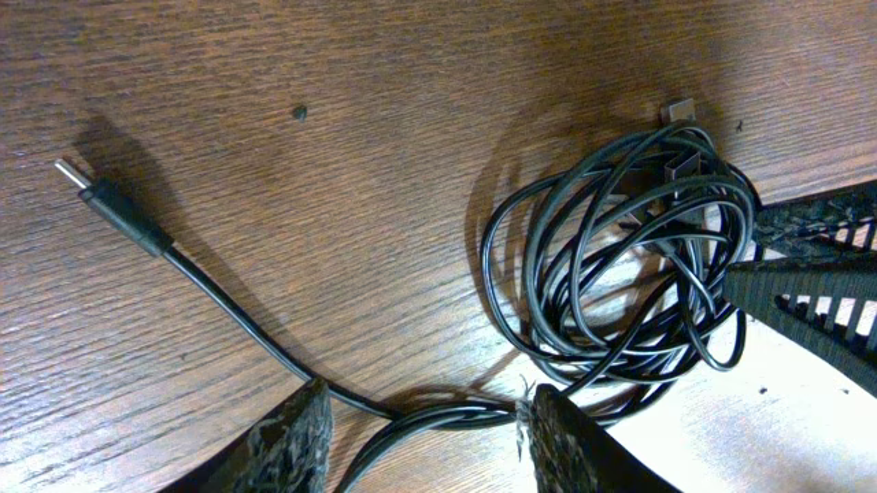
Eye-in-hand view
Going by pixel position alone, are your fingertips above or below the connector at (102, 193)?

Below.

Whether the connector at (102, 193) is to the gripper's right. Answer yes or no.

No.

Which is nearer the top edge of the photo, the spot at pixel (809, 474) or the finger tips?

The finger tips.

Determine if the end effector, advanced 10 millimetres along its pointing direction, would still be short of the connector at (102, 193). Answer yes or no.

Yes.

